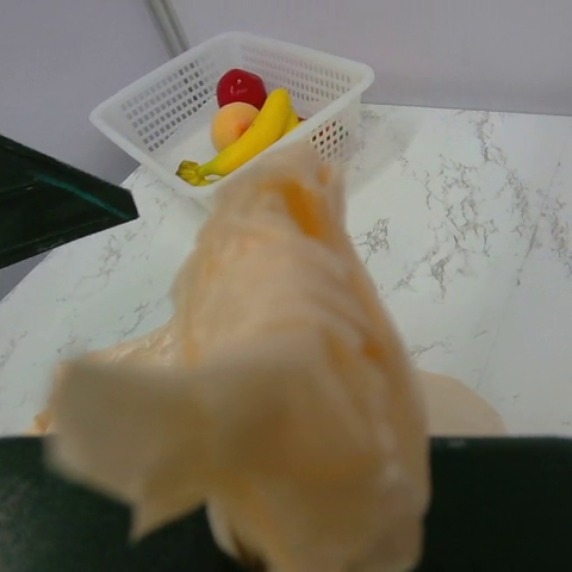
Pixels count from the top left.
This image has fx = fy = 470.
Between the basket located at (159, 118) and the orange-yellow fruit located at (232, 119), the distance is 7.7 in.
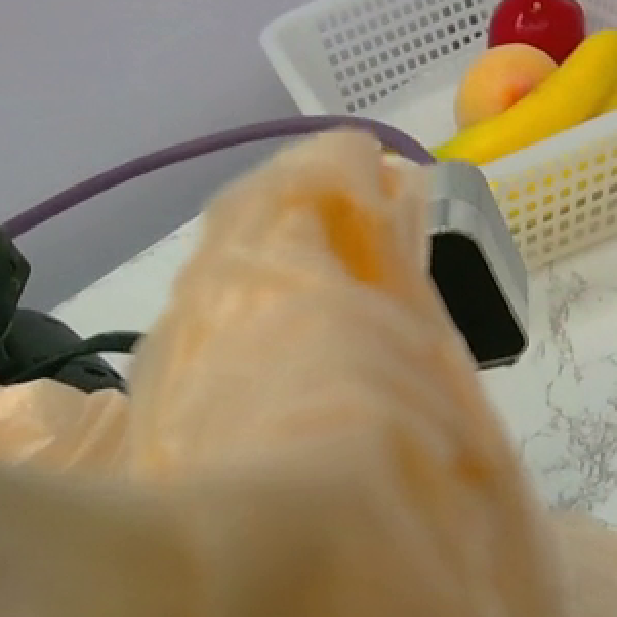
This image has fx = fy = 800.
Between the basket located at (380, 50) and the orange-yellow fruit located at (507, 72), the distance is 7.7 in.
